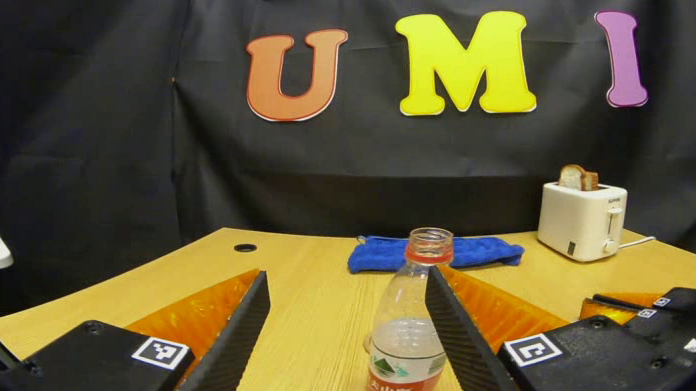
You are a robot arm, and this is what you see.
Camera-wise, the bottle near (402, 336) or the surface at (210, 317), which is closer?
[1] the bottle near (402, 336)
[2] the surface at (210, 317)
Answer: 2
The counter near (305, 377) closer than the surface at (579, 229)?
[1] Yes
[2] No
Answer: 1
Distance of the surface at (381, 193) from the lens?
[1] 345 millimeters
[2] 704 millimeters
[3] 1438 millimeters
Answer: 2
I want to know how far the surface at (407, 272) is from the camera.
[1] 182 millimeters
[2] 273 millimeters
Answer: 1
